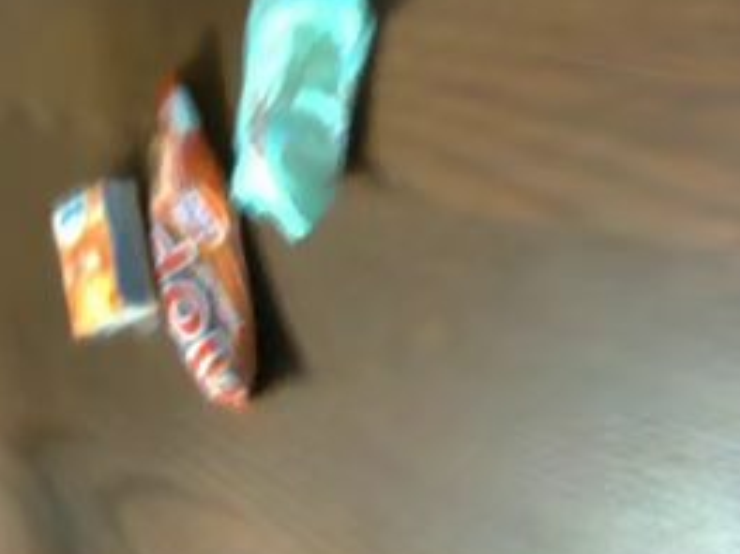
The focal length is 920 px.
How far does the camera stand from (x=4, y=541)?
0.631m

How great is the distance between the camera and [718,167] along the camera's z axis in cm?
30.2

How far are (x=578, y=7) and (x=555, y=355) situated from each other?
128 mm

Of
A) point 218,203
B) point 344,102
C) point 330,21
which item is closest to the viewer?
point 330,21

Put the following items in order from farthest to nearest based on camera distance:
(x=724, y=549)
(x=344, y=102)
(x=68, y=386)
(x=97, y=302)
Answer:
(x=68, y=386)
(x=97, y=302)
(x=344, y=102)
(x=724, y=549)

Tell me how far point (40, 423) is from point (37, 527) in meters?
0.070

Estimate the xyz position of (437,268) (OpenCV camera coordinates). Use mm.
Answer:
(27, -4, 378)

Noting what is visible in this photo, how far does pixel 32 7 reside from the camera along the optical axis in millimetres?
555

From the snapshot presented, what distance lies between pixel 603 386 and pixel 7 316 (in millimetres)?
420

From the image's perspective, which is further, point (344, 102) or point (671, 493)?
point (344, 102)

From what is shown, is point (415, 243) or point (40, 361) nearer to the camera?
point (415, 243)

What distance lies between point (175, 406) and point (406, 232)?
18.6cm

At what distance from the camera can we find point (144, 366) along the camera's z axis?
0.511 metres

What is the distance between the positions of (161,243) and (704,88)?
25.9 centimetres

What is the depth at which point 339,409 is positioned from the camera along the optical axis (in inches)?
16.56

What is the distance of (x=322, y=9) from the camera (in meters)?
0.349

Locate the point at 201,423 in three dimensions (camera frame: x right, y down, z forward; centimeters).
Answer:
(-8.9, 7.6, 48.4)

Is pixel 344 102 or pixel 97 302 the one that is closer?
pixel 344 102

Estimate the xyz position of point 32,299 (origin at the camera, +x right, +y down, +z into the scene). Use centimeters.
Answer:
(-21.8, 1.4, 58.2)

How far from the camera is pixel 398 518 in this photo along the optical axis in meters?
0.405

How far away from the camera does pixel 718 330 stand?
0.308 metres

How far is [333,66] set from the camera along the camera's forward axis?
14.56 inches

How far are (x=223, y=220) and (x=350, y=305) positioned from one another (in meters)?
0.079
